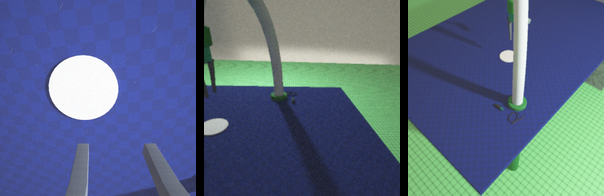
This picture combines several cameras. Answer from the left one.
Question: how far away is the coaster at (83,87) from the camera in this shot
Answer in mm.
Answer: Maybe 212 mm.

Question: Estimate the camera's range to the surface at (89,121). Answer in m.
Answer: Its depth is about 0.243 m.

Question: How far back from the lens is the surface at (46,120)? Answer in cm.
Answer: The camera is 24.1 cm from the surface at (46,120).

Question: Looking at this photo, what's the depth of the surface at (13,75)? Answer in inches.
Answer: About 8.1 in from the camera.

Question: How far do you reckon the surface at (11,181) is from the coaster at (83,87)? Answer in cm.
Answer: Around 28.6 cm.

